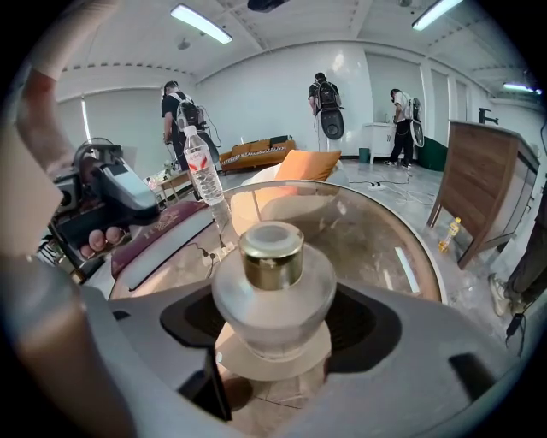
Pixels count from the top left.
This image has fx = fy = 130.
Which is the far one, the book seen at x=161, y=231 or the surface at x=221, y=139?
Farther: the surface at x=221, y=139
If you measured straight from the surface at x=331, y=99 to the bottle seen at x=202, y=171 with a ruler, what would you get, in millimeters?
approx 2045 millimeters
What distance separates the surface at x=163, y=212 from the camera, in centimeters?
Maybe 27.7 centimeters.
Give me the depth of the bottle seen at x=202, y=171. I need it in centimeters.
About 31.9 centimeters.
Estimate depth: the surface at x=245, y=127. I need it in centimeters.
Roughly 297.3 centimeters from the viewpoint.
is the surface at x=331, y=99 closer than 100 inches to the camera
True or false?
true
